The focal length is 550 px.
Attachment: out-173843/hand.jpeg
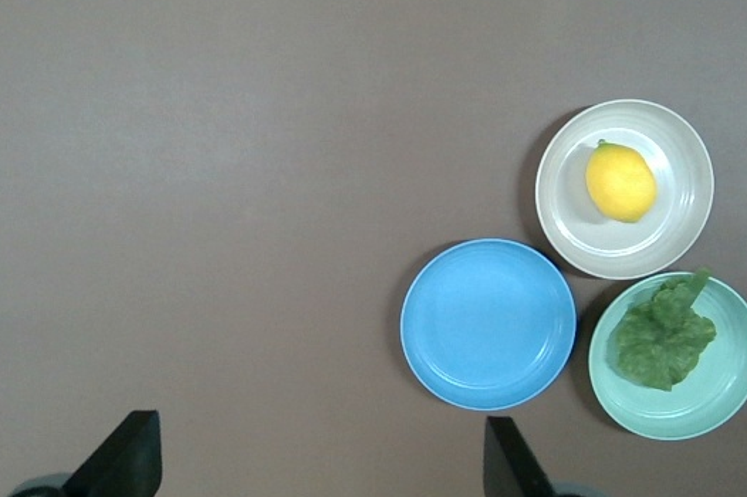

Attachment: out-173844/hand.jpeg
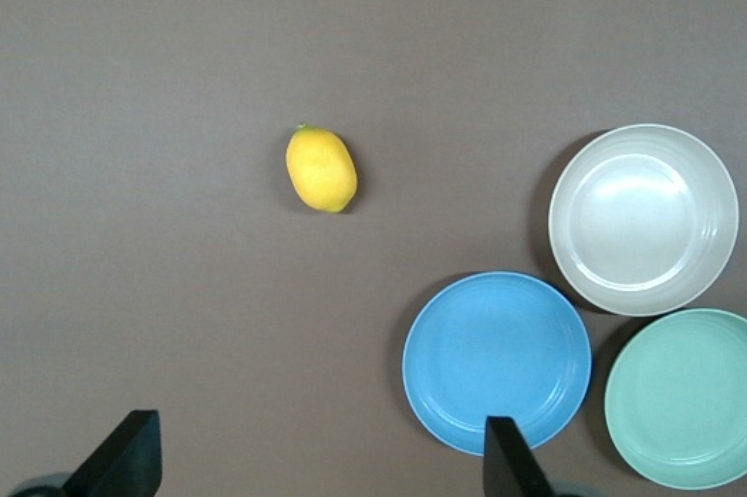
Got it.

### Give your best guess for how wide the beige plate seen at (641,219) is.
Around 20.2 centimetres

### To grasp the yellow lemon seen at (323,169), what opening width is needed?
Around 6.1 centimetres

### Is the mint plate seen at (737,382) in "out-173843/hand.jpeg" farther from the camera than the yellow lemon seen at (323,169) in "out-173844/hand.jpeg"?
Yes

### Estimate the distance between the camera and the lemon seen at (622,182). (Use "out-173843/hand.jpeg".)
Around 56.7 centimetres

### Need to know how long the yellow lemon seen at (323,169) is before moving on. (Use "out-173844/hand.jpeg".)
Around 9.0 centimetres

